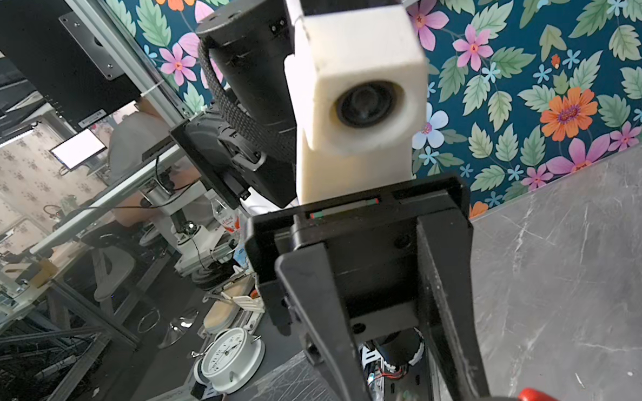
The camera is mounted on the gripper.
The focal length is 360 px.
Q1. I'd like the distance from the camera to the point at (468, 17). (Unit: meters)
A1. The point at (468, 17) sits about 0.599 m away.

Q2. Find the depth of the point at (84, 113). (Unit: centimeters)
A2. Somewhere near 81.0 cm.

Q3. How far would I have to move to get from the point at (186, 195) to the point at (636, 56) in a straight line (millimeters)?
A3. roughly 948 mm

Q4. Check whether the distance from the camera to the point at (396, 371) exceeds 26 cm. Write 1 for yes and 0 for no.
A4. 1

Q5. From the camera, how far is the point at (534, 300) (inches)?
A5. 18.2 in, roughly.

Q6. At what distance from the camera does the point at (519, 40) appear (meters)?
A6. Roughly 0.597 m from the viewpoint.

